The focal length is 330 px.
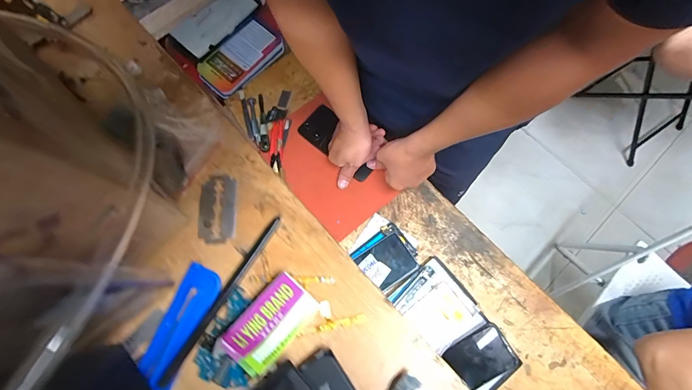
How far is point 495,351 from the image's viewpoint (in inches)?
20.64

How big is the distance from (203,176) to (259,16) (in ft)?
1.974

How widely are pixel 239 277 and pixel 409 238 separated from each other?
44.1 centimetres

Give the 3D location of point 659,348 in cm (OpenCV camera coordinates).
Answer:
(48.5, 23.7, 51.7)

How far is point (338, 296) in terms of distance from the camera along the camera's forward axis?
191 mm

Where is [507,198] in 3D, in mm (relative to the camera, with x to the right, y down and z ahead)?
(644, 13, 1334)

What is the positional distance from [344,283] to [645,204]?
172.8 centimetres

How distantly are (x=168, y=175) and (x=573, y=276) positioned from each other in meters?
1.426

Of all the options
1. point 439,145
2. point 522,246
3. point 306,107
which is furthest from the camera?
point 522,246

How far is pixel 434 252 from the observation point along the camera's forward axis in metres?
0.587

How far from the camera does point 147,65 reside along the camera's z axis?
23.1 centimetres

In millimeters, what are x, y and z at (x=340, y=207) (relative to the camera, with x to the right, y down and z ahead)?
(-9, 22, 605)

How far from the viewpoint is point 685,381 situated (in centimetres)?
48.2

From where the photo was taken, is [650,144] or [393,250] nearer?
[393,250]

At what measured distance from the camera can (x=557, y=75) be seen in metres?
0.319

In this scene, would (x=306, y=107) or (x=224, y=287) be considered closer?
(x=224, y=287)

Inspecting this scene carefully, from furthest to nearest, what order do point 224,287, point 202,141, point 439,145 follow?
point 439,145 > point 202,141 > point 224,287

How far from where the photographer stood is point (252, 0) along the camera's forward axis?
67.9 centimetres

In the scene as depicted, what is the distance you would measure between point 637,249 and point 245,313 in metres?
1.011

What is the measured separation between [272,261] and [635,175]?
1.664 meters

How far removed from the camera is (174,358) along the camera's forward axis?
176 mm

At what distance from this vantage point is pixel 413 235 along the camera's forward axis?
596 mm

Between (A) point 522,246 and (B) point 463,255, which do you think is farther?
(A) point 522,246
